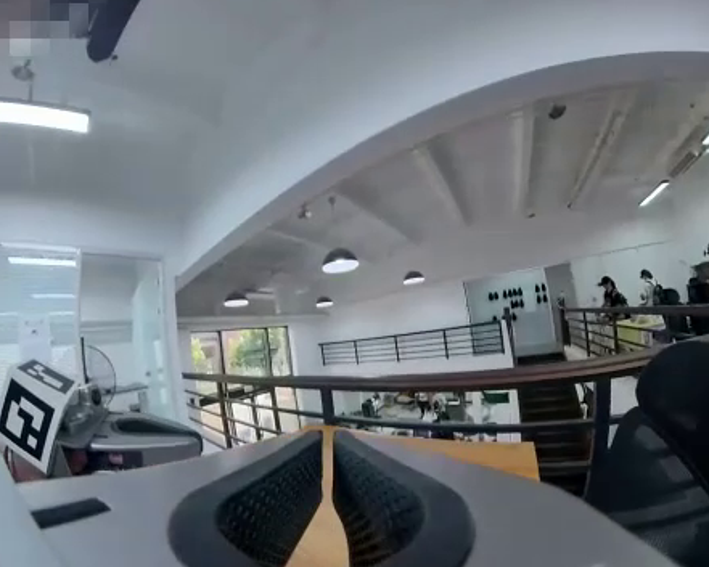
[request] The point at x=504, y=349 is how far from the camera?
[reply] 501.4 cm.
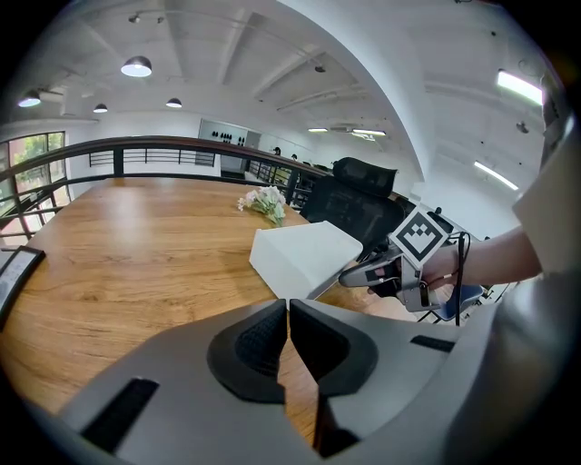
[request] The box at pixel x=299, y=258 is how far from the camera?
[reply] 22.1 cm.
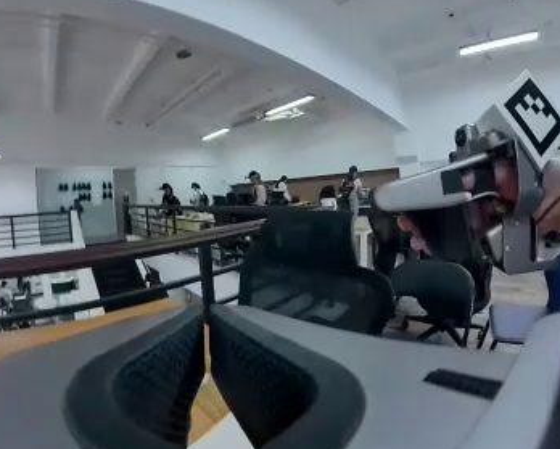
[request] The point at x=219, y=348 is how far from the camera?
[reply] 10.0 cm.
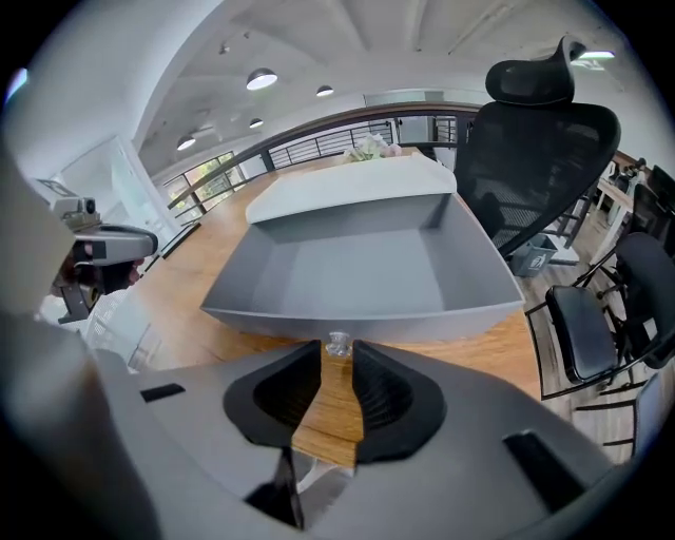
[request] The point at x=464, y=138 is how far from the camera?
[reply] 57.3 cm.
